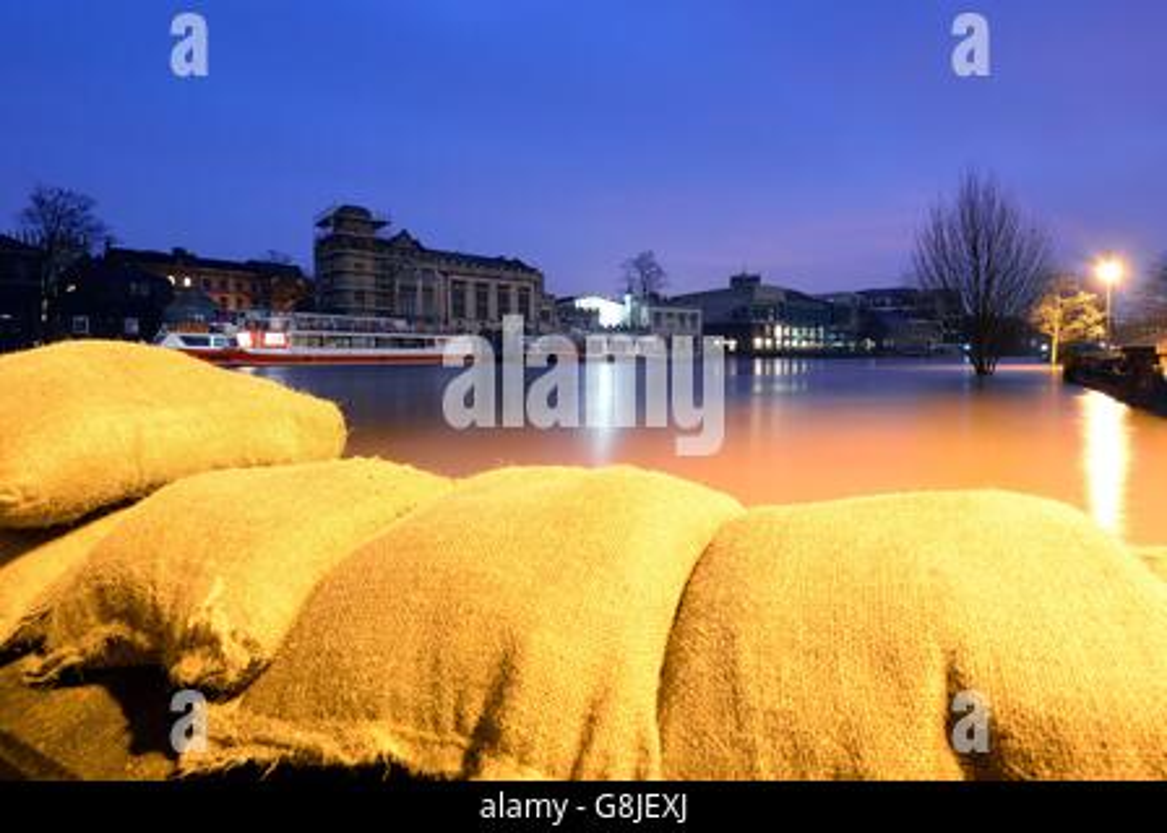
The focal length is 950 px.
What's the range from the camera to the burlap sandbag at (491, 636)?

about 33.6 in

